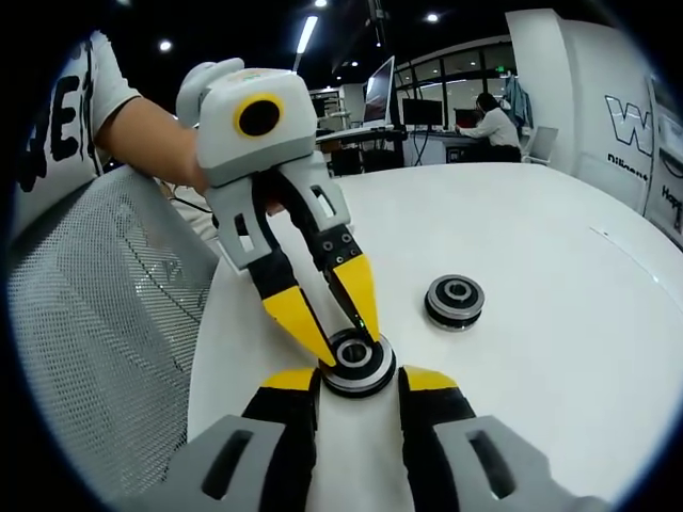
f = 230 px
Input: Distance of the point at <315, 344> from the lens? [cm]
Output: 10.7 cm.
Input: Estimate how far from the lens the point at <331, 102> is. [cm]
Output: 405.1 cm.
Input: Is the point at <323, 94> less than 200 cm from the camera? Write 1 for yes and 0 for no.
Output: 0
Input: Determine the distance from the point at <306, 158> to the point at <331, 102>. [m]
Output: 5.233 m.
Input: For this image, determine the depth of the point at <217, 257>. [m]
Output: 0.278 m.
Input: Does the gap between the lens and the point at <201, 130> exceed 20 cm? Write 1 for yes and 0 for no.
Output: 0
